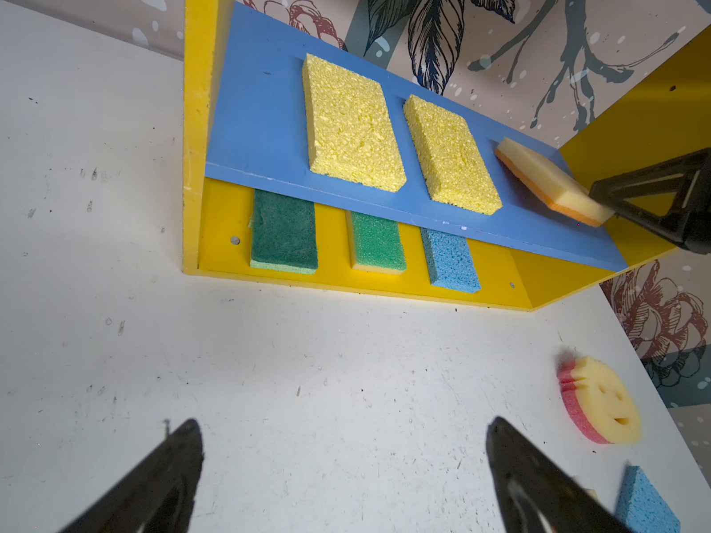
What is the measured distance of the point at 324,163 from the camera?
0.208 m

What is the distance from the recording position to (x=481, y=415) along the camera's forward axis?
369 millimetres

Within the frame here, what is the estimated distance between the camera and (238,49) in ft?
0.793

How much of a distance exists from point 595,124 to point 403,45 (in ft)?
1.015

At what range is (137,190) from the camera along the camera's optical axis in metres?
0.297

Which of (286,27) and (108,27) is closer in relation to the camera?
(286,27)

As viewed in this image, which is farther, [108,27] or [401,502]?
[108,27]

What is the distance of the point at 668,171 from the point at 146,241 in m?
0.461

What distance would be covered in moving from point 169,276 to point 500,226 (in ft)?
1.048

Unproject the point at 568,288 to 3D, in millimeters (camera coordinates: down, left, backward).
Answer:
(30, -311, -454)

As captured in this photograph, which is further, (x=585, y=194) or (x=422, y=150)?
(x=585, y=194)

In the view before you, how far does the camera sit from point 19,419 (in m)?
0.193

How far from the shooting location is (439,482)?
0.308 meters

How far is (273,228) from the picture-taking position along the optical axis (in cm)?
31.3

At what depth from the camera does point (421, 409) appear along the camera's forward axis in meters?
0.335

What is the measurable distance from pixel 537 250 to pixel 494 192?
0.271 feet

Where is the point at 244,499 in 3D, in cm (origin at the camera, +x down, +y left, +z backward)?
(16.7, 8.6, -23.0)

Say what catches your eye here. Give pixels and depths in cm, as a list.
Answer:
- orange-backed sponge (550, 184): 30.2 cm
